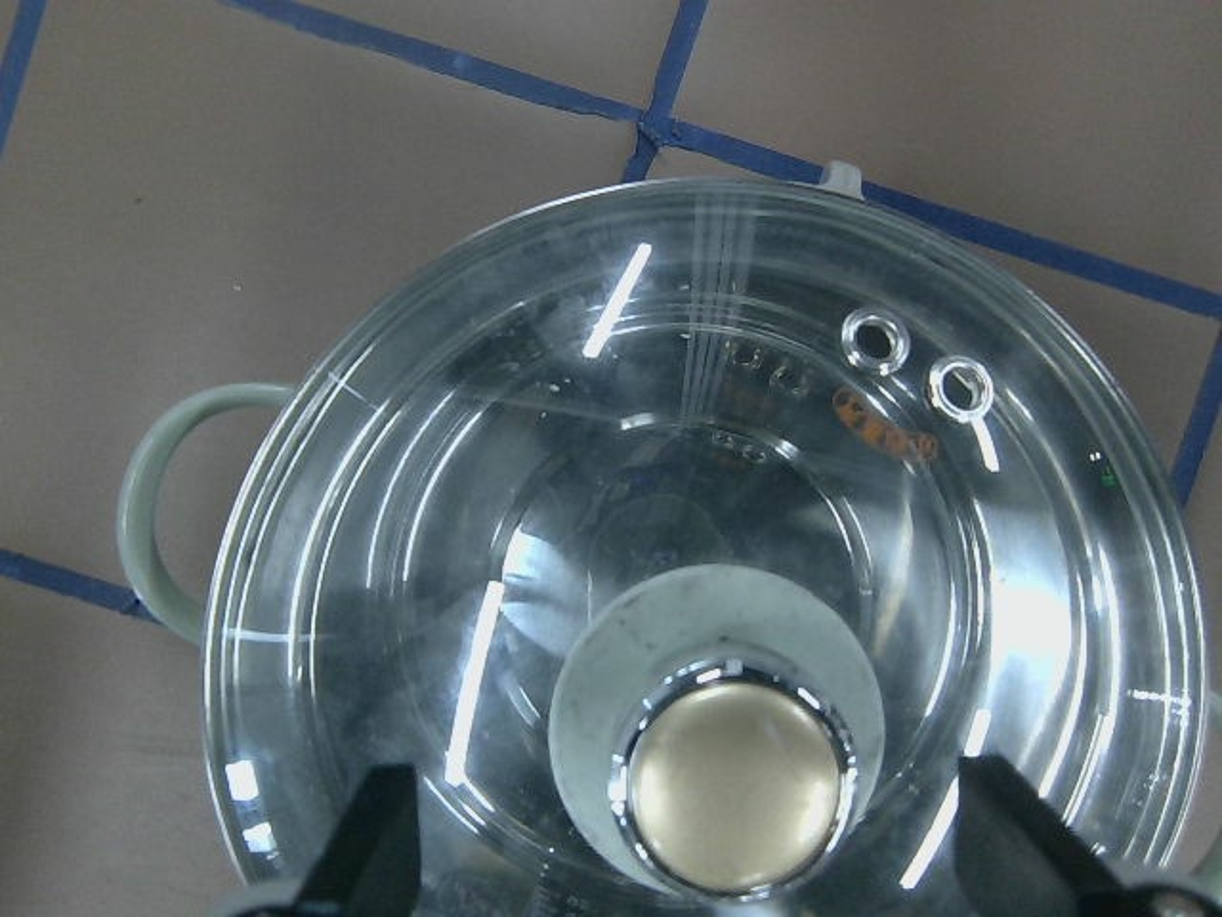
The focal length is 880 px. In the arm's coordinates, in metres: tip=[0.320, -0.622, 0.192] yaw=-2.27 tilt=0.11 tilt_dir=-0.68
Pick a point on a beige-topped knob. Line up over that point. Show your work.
Beige-topped knob: pixel (736, 772)
Spot straight below the gripper: (682, 784)
Offset right in the image ≈ 0.009 m
Offset up in the image ≈ 0.003 m
Image right, in the arm's axes = (cos(yaw), sin(yaw)) = (cos(-2.27), sin(-2.27)) = (-0.644, -0.765)
Image up, in the arm's axes = (-sin(yaw), cos(yaw)) = (0.765, -0.644)
Move = offset right × image right + offset up × image up = 0.009 × (-0.644, -0.765) + 0.003 × (0.765, -0.644) = (-0.004, -0.009) m
Target = tip + move = (0.320, -0.622) + (-0.004, -0.009) = (0.316, -0.631) m
Length of the move = √((-0.004)² + (-0.009)²) = 0.010 m
Lined up before the move (within 0.02 m)? 0.010 < 0.02, so yes
